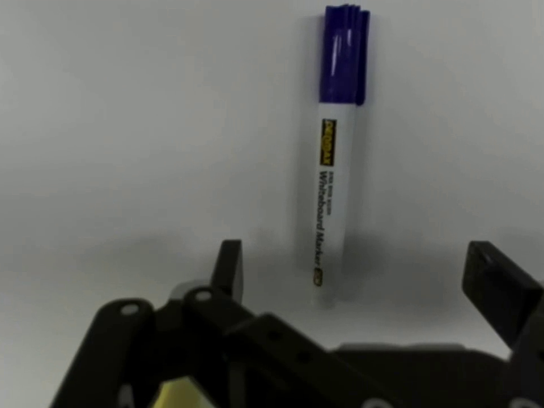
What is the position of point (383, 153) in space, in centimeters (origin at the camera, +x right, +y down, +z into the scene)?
(5.1, -2.3, 18.8)

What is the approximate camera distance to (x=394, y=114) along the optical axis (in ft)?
0.603

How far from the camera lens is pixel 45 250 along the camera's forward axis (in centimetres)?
20.2

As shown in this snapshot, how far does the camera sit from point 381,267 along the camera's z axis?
0.202 metres

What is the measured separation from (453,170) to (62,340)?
0.211 m

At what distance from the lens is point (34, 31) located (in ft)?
0.583

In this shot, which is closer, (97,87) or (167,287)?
(97,87)

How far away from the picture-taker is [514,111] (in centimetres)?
18.3

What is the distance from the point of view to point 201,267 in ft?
0.669

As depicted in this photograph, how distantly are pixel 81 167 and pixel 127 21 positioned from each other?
67 mm

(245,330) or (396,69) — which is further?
(396,69)

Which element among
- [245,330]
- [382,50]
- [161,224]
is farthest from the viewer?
[161,224]

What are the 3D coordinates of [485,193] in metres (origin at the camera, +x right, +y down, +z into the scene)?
(0.100, -0.005, 0.192)

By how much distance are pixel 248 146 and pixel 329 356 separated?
0.395 feet

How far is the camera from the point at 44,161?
192 mm

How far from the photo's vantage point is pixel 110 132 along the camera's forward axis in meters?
0.188

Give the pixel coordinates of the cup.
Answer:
(178, 394)

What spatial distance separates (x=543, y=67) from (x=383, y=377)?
0.162 metres
